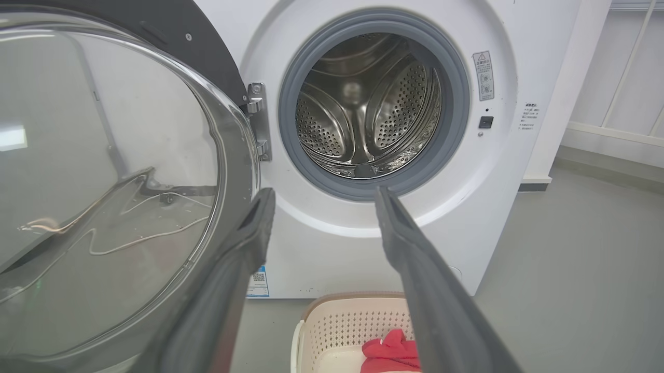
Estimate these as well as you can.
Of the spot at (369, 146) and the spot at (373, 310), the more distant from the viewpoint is the spot at (369, 146).
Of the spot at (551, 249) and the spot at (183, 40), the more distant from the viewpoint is the spot at (551, 249).
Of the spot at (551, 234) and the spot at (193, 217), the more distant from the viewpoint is the spot at (551, 234).
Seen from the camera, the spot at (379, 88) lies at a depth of 31 inches.
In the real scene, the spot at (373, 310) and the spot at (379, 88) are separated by 24 inches, point to point.
